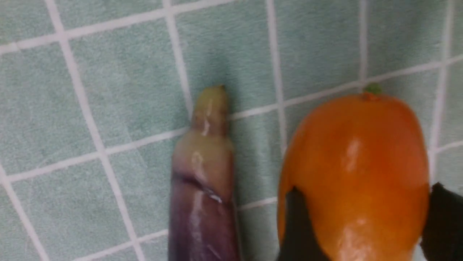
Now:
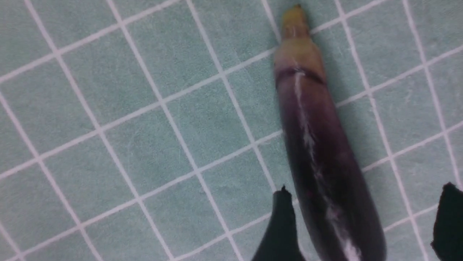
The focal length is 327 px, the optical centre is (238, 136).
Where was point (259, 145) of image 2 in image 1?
[142, 244]
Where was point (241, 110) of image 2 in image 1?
[125, 201]
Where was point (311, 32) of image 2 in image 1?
[235, 116]
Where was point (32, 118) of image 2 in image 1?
out of view
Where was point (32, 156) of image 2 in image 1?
out of view
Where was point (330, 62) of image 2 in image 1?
[253, 156]
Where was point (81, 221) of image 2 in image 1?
out of view
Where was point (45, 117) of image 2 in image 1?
out of view
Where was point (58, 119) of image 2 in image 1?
out of view
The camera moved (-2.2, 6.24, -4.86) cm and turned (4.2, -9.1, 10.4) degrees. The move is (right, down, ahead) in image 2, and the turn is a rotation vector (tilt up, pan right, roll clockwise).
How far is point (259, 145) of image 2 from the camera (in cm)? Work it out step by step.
In image 1: (142, 244)
Lens distortion: small
Without the rotation = (142, 244) rotated by (-4.2, 9.1, -10.4) degrees = (217, 279)
Shift in y = 279 - 145 = 134 px
Pixels from centre = 279 - 136 = 143 px
Depth = (focal length * move down - pixels from centre * move ahead) / shift = (327 * 6.24 - 143 * (-4.86)) / 134 = (2040.48 - (-694.98)) / 134 = 2735.46 / 134 = 20.4 cm
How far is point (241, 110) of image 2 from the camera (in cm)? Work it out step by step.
In image 1: (125, 201)
Lens distortion: small
Without the rotation = (125, 201) rotated by (-4.2, 9.1, -10.4) degrees = (194, 238)
Shift in y = 238 - 110 = 128 px
Pixels from centre = 238 - 136 = 102 px
Depth = (focal length * move down - pixels from centre * move ahead) / shift = (327 * 6.24 - 102 * (-4.86)) / 128 = (2040.48 - (-495.72)) / 128 = 2536.2 / 128 = 19.8 cm
